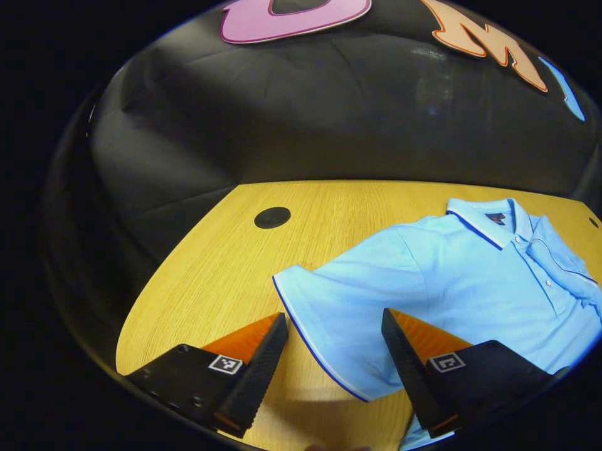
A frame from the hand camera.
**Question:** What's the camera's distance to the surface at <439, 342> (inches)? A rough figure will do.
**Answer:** 3 inches

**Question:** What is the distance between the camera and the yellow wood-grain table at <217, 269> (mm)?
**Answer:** 199 millimeters

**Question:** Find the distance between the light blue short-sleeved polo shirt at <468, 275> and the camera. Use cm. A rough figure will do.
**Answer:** 14 centimeters

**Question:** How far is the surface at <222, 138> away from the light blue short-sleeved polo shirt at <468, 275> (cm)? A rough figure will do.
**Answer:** 44 centimeters

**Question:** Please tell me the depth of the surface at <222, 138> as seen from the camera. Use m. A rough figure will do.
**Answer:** 0.33 meters

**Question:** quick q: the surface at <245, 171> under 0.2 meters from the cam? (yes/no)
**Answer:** No

